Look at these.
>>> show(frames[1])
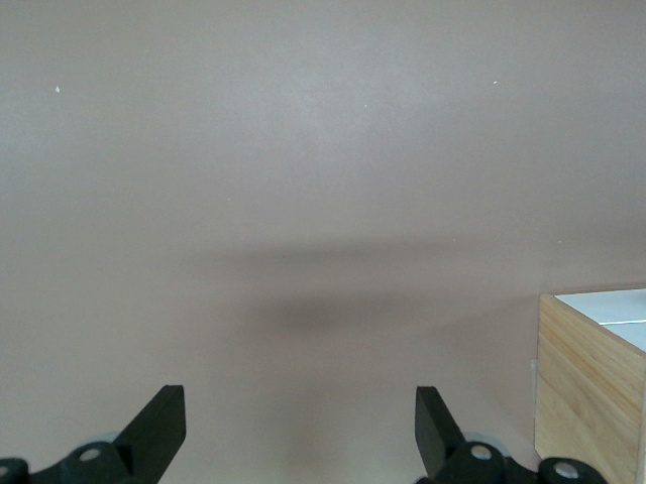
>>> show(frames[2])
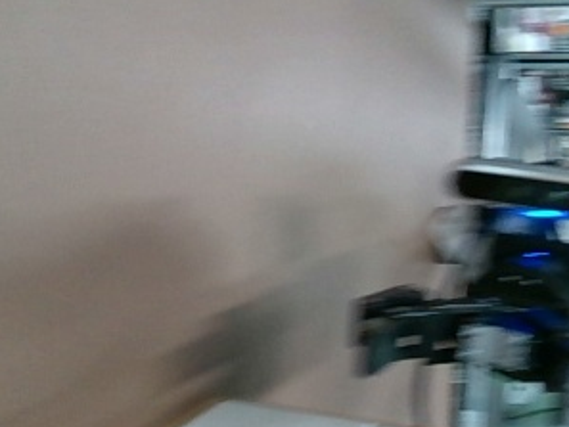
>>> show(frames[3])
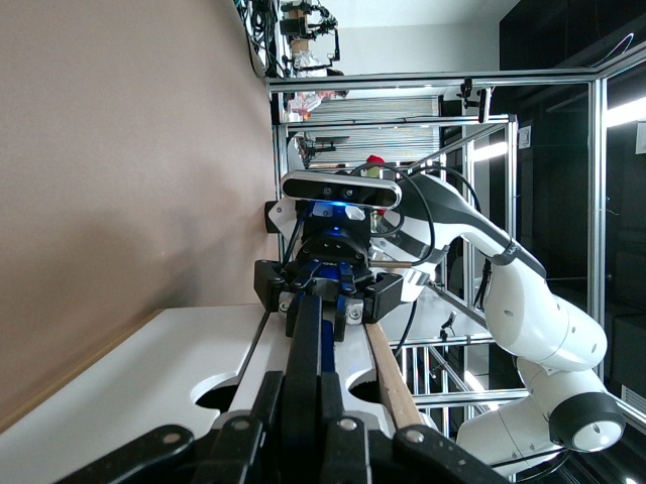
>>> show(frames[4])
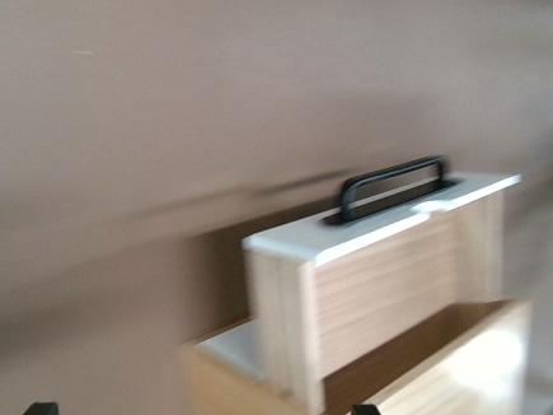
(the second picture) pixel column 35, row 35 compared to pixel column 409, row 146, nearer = Pixel column 35, row 35.
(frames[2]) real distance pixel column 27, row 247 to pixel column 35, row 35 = 90 millimetres.
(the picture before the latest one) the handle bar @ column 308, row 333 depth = 182 millimetres.
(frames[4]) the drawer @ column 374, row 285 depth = 573 millimetres.
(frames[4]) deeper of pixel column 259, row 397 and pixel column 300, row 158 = Pixel column 300, row 158.
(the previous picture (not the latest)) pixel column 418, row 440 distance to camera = 107 millimetres.
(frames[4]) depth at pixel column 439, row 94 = 780 millimetres.
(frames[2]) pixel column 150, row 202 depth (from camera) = 412 millimetres.
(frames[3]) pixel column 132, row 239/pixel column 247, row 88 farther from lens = Pixel column 247, row 88.
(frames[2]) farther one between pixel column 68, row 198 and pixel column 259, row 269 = Pixel column 259, row 269.
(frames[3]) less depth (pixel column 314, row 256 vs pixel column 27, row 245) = Pixel column 27, row 245.
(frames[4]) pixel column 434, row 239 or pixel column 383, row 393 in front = Pixel column 383, row 393.
